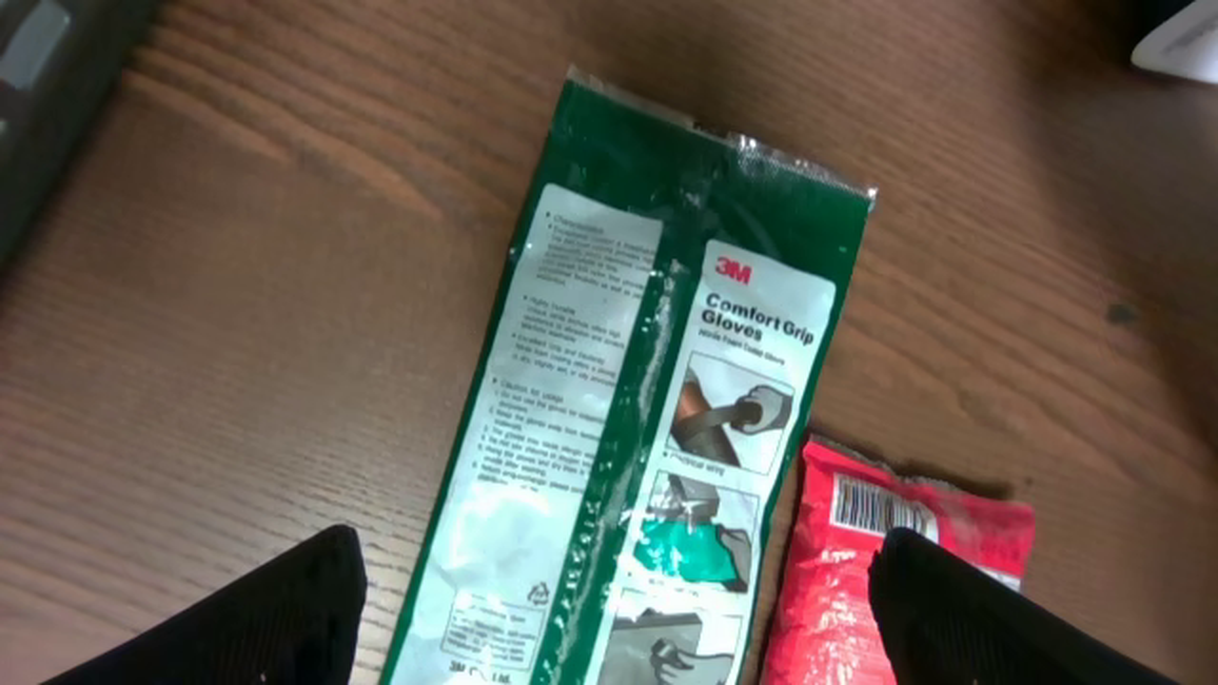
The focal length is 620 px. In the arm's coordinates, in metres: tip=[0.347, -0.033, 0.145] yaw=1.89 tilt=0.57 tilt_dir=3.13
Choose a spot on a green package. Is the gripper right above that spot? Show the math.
Green package: at (682, 254)
Where the gripper would land: (533, 461)
Gap right in the image ≈ 0.056 m
Gap up in the image ≈ 0.081 m
Image right, in the arm's axes = (cos(yaw), sin(yaw)) = (cos(1.89), sin(1.89)) = (-0.314, 0.949)
Image up, in the arm's axes = (-sin(yaw), cos(yaw)) = (-0.949, -0.314)
Move = gap right * image right + gap up * image up = 0.056 * (-0.314, 0.949) + 0.081 * (-0.949, -0.314) = (-0.094, 0.028) m
New position = tip + move = (0.347, -0.033) + (-0.094, 0.028) = (0.253, -0.005) m
Distance to move = sqrt((-0.094)^2 + 0.028^2) = 0.098 m
Lined up (within 0.02 m)? 0.098 >= 0.02, so no
